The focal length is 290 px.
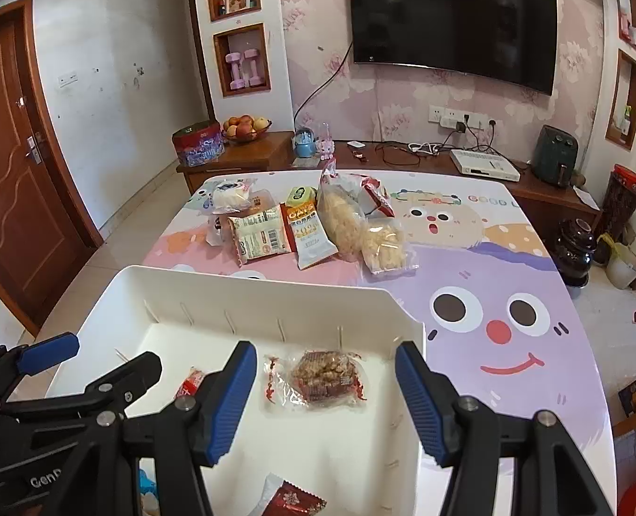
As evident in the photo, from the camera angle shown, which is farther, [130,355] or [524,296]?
[524,296]

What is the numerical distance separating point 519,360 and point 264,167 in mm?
1158

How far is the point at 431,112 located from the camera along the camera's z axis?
1.318m

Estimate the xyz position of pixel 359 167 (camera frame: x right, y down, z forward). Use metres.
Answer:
(0.189, -0.422, 1.274)

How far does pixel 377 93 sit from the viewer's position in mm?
1323

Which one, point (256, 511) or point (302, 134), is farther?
point (302, 134)

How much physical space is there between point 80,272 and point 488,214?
7.428 feet

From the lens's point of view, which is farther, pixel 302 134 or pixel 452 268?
pixel 302 134

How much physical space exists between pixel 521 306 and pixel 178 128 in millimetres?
3066

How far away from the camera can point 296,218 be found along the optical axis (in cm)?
42.5

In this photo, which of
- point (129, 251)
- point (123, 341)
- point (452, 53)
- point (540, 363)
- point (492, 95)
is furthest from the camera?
point (129, 251)

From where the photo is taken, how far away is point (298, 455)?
202mm

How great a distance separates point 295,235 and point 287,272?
2.32 inches

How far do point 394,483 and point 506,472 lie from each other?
0.368ft

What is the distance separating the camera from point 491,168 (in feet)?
3.784

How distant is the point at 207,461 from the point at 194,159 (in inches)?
52.82

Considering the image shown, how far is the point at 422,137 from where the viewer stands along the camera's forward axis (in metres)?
1.430

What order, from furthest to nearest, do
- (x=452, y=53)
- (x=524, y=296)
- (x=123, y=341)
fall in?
(x=452, y=53) > (x=524, y=296) > (x=123, y=341)

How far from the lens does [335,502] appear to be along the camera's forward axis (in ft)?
0.547

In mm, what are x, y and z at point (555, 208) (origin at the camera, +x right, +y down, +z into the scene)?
(1188, -267, 1062)

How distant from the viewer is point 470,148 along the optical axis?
1372 millimetres

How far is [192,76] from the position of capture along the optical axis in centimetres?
242.0

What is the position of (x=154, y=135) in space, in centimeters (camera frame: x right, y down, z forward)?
(-150.9, -114.8, 216.1)
